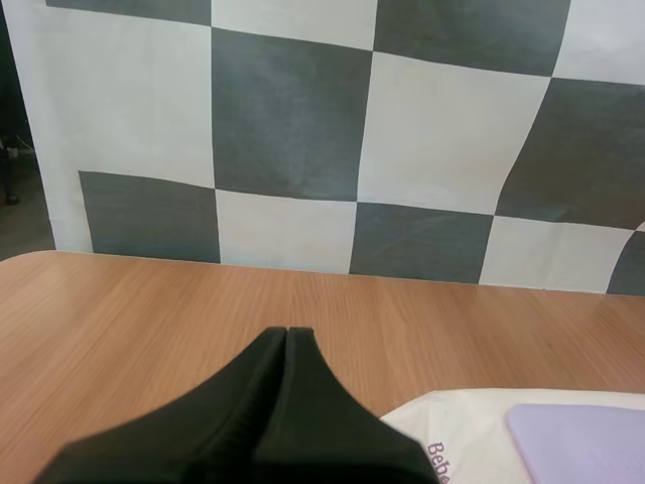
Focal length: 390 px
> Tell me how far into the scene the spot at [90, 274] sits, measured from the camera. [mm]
Around 420 mm.
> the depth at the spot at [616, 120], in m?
Approximately 0.348 m.
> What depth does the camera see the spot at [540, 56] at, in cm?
About 32.6 cm.
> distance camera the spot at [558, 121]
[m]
That's 0.352 m.
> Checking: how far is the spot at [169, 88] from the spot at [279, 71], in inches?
Roughly 4.3 in in a straight line.
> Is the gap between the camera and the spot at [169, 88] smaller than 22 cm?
No
